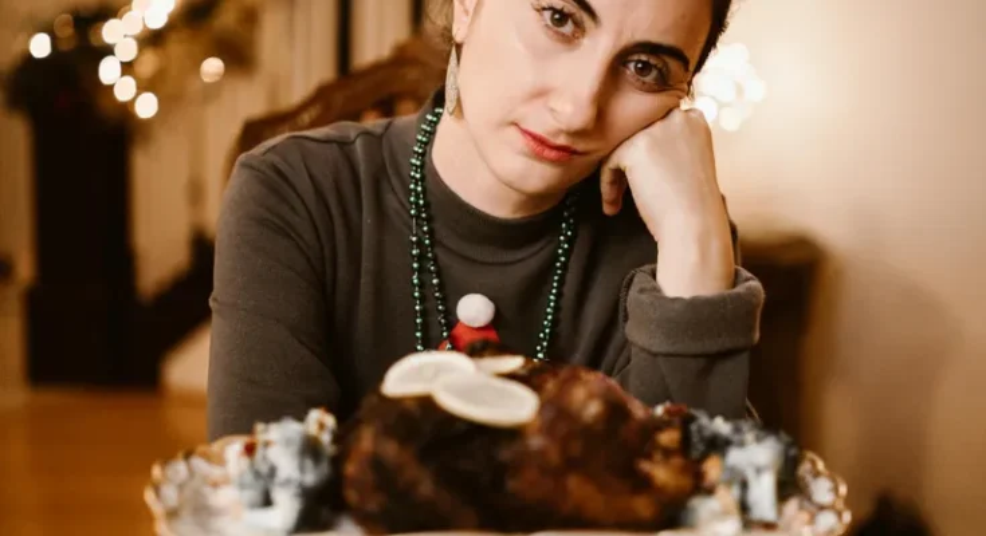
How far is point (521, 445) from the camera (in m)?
0.428
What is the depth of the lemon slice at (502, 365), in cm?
50.3
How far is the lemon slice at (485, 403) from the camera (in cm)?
44.8
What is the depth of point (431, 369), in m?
0.475
